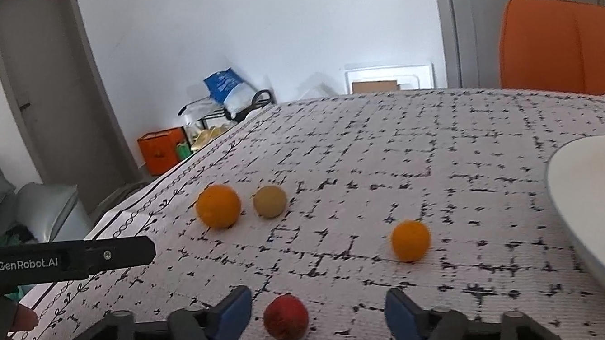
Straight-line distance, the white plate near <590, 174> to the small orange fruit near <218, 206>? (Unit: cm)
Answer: ~29.7 cm
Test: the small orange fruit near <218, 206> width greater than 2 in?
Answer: no
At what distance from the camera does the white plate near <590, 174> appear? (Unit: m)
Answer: Maybe 0.191 m.
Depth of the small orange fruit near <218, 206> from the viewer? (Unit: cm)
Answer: It's about 26.7 cm away.
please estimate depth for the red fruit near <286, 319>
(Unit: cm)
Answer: The camera is 16.4 cm from the red fruit near <286, 319>.
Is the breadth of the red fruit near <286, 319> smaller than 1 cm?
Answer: no
